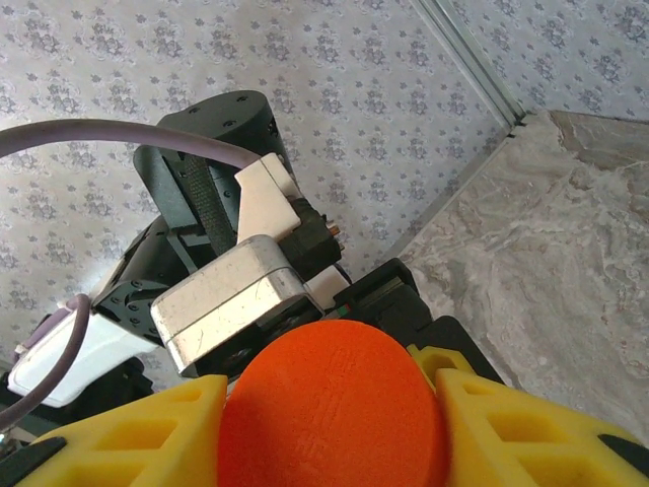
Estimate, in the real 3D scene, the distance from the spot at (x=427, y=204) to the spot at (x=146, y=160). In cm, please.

73.5 centimeters

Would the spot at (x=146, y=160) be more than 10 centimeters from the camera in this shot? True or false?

true

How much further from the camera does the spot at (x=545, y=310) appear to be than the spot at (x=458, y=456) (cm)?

43.3 centimeters

